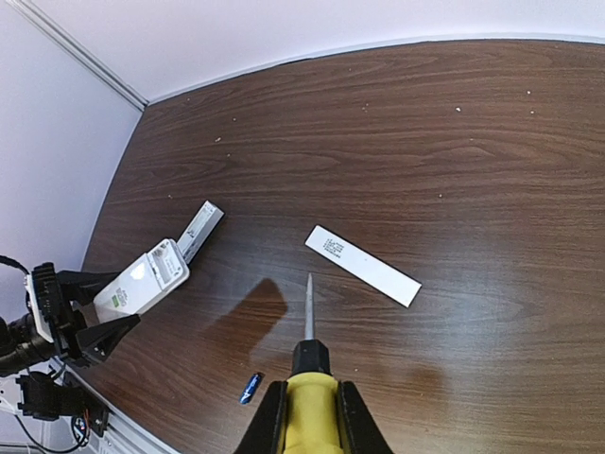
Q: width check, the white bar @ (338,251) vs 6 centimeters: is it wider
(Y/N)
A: N.
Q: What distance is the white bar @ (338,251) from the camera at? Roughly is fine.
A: ~38 centimeters.
